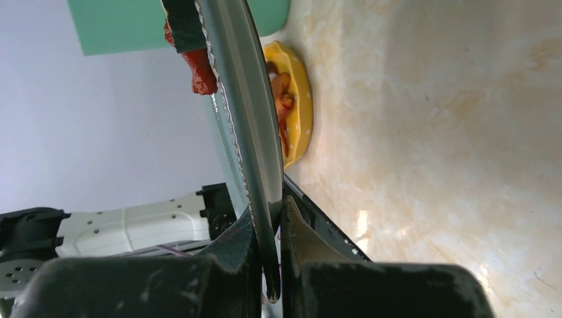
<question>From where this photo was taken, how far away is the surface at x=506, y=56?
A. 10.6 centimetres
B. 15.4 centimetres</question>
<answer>B. 15.4 centimetres</answer>
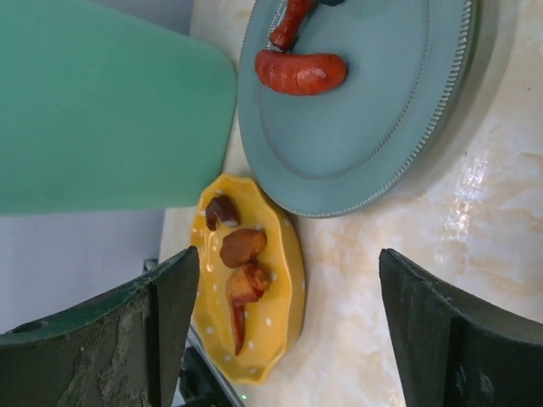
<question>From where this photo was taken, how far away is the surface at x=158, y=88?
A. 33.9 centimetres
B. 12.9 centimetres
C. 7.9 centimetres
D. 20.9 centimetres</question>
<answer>A. 33.9 centimetres</answer>
